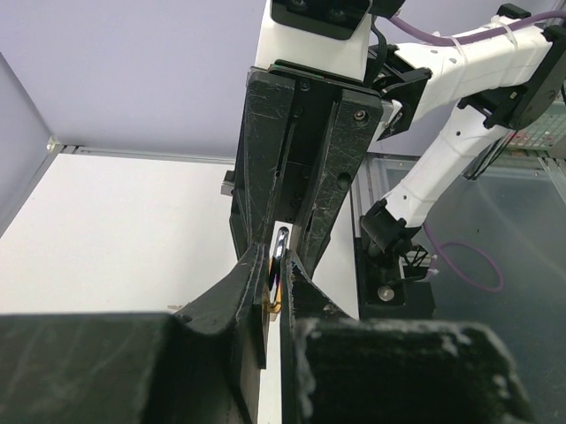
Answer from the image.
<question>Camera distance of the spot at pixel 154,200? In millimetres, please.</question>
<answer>~753 mm</answer>
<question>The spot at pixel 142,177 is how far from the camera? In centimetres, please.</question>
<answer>~79.5 cm</answer>
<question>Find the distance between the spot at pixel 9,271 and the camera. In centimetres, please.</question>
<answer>~63.3 cm</answer>
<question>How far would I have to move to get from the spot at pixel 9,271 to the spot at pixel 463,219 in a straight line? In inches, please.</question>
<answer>~36.1 in</answer>
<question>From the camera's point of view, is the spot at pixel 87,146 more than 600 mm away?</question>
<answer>yes</answer>
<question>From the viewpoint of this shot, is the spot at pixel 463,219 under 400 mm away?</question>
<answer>no</answer>
